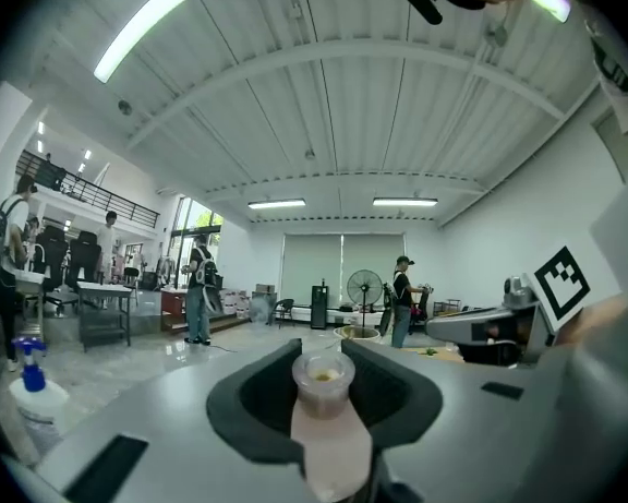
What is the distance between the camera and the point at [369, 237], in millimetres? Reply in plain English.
The point at [369, 237] has a depth from the camera of 4968mm.
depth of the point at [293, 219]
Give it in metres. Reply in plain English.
The camera is separated from the point at [293, 219] by 5.26m.
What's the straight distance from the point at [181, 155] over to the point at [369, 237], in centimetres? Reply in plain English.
The vector from the point at [181, 155] to the point at [369, 237] has a length of 506cm.
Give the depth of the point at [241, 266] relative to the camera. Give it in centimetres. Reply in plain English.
The range from the camera to the point at [241, 266] is 536cm.
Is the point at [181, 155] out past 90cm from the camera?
Yes
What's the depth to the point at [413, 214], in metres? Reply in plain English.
The camera sees the point at [413, 214] at a depth of 4.19m.
